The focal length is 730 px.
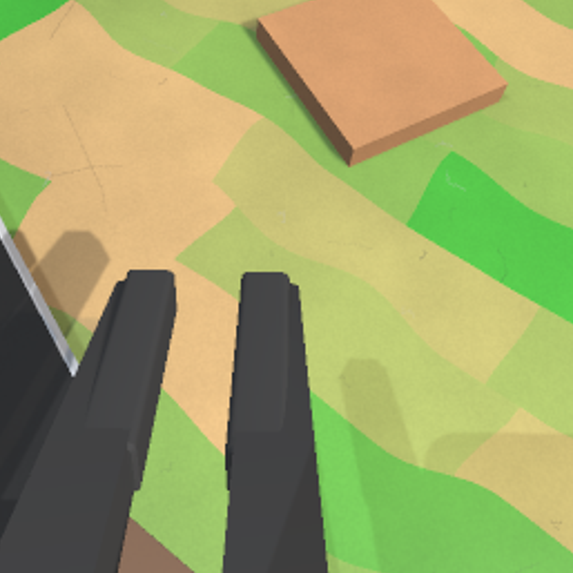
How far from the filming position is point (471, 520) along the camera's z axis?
151mm

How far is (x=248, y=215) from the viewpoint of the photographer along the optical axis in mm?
175

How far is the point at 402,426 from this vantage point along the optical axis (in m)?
0.158

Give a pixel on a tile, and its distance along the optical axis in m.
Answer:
[377,65], 0.189 m

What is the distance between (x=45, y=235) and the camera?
0.552 feet
